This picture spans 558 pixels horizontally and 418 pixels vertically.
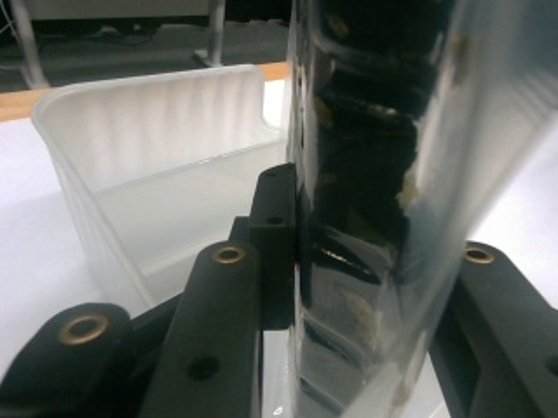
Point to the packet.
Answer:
(372, 175)

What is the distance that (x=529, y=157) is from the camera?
1.350ft

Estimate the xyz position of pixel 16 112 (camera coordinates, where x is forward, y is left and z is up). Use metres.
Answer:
(0.315, 0.208, 0.077)

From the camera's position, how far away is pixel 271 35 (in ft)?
7.62

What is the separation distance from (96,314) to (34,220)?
0.20 metres

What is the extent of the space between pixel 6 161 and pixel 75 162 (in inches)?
4.54

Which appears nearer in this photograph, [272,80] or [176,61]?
[272,80]

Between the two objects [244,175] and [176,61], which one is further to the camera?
[176,61]

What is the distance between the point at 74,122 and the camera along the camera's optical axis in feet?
0.57

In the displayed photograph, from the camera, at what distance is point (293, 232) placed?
0.273ft

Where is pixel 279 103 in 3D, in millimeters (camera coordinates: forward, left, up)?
(389, -2, 108)

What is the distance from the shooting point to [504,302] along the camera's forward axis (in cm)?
6.0

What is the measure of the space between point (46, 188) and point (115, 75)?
1640mm

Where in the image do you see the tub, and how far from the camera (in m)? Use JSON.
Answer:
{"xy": [152, 112], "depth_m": 0.198}

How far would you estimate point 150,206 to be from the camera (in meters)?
0.19

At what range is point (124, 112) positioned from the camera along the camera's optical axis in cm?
18.9

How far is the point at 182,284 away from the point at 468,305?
0.18 meters

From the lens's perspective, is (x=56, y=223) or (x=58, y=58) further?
(x=58, y=58)

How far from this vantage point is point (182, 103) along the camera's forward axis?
0.20 metres
